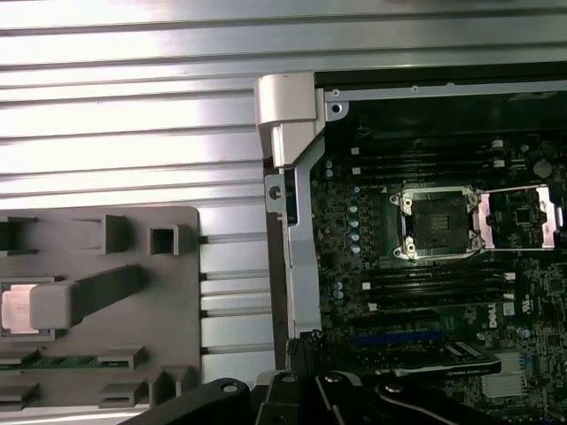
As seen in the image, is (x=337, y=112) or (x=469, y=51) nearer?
(x=337, y=112)

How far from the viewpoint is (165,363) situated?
369mm

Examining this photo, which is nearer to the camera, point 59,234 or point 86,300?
point 86,300

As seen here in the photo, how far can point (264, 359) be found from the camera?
0.376 meters

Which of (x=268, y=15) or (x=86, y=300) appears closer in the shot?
(x=86, y=300)

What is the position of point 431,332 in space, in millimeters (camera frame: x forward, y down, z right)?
(362, 120, 155)

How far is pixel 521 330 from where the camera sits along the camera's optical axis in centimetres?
36.4

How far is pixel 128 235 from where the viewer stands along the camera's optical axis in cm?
37.3

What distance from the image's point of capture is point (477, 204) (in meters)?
0.362

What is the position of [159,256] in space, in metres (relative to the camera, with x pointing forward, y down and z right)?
(0.372, 0.041, -0.130)

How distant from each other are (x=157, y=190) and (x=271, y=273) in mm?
153

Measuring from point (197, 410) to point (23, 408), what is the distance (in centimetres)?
37.2

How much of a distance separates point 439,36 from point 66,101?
420 mm

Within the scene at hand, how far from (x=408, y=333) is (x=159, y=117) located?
0.350 metres

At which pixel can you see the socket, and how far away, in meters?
(436, 221), 0.365 meters

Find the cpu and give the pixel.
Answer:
(16, 311)

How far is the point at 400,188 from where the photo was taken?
36.6cm

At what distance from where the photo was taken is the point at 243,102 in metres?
0.383

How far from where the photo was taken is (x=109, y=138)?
1.247 feet
